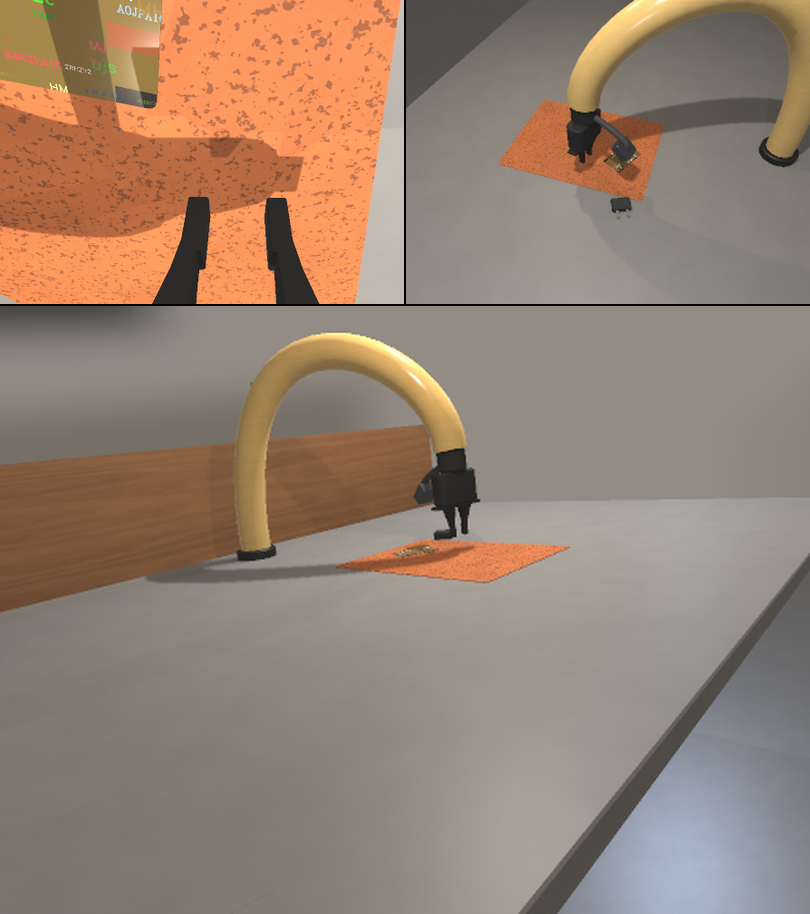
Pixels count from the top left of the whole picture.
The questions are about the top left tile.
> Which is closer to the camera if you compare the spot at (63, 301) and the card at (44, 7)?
the card at (44, 7)
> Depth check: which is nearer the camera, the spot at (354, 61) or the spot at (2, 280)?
the spot at (354, 61)
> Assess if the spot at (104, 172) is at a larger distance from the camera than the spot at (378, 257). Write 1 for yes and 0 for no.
0
